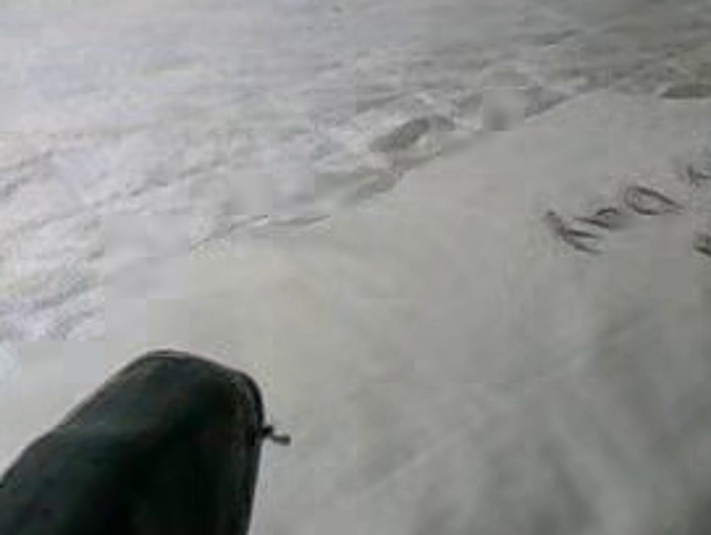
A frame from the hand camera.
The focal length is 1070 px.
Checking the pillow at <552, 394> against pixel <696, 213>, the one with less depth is the pillow at <552, 394>.
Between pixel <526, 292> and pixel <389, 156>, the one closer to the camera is pixel <526, 292>.
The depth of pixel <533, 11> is 101 centimetres.
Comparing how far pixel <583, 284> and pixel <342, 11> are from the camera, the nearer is pixel <583, 284>.
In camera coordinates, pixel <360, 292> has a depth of 41 centimetres.
